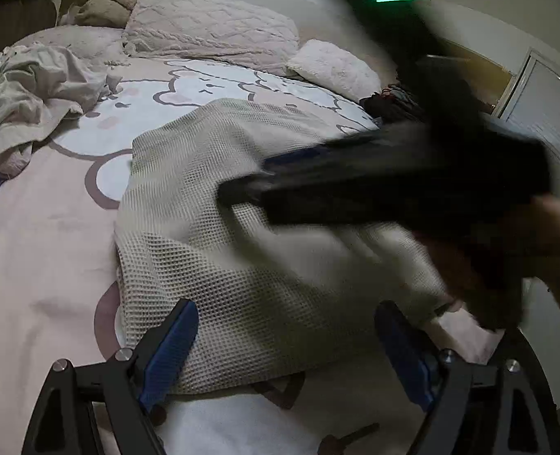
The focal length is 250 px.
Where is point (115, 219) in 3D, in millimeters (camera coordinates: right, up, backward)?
(-116, 7, -150)

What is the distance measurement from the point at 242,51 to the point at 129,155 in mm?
735

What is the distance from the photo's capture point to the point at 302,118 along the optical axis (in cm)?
24.9

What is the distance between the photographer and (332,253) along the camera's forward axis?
0.466 feet

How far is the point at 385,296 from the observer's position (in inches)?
5.43

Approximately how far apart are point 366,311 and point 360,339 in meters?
0.017

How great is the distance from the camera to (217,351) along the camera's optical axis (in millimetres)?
100

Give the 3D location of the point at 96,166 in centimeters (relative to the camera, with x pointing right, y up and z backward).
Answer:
(-17.0, 5.8, -18.3)

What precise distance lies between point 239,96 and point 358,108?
0.491m

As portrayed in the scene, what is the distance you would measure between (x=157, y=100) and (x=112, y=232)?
1.011ft

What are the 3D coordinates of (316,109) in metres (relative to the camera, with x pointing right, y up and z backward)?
(0.086, 0.287, -0.561)

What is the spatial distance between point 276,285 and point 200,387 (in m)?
0.062

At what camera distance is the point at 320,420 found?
0.099 meters

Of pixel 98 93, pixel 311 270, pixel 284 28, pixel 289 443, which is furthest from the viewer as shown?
pixel 284 28

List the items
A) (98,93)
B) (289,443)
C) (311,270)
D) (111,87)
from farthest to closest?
(111,87)
(98,93)
(311,270)
(289,443)

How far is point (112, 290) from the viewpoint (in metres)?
0.112

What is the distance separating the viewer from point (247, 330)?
10.9 cm

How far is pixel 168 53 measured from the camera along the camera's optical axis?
61.1cm

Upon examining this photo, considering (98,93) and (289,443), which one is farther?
(98,93)

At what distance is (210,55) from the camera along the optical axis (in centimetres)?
67.6

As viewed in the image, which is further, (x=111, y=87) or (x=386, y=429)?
(x=111, y=87)

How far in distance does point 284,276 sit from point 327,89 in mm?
888

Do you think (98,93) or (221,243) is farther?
(98,93)
